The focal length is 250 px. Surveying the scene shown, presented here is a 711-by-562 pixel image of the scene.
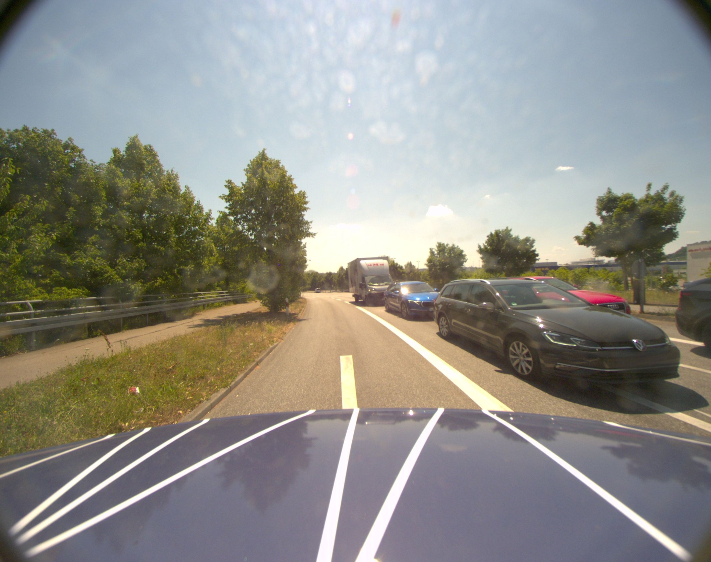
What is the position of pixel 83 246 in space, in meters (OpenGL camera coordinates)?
(-10.24, 1.40, -9.34)

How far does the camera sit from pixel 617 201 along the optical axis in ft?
65.7

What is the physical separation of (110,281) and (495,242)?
124 feet

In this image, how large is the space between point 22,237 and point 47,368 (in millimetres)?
5024

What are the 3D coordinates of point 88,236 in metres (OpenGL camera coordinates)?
(-9.92, 1.75, -9.23)

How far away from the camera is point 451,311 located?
5.71 meters

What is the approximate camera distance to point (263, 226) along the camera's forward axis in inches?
496

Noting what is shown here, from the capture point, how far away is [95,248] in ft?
30.3

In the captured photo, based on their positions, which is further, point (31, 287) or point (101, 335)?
point (101, 335)

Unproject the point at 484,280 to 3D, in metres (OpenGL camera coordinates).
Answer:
(28.73, 0.71, -56.39)

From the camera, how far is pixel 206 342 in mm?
6735

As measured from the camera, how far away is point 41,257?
6.24 metres

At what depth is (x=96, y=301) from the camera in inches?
329

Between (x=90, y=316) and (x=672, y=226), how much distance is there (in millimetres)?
32589

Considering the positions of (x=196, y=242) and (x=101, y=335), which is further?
(x=196, y=242)

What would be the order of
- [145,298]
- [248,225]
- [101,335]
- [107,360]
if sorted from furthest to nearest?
[248,225]
[145,298]
[101,335]
[107,360]

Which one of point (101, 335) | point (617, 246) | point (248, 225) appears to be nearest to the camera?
point (101, 335)

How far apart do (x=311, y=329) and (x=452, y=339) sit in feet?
17.3

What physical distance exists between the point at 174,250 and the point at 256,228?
12.7ft

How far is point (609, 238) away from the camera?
753 inches

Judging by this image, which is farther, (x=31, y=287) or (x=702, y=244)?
(x=702, y=244)

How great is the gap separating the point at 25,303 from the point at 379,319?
34.0ft

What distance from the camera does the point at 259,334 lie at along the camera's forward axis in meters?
7.73
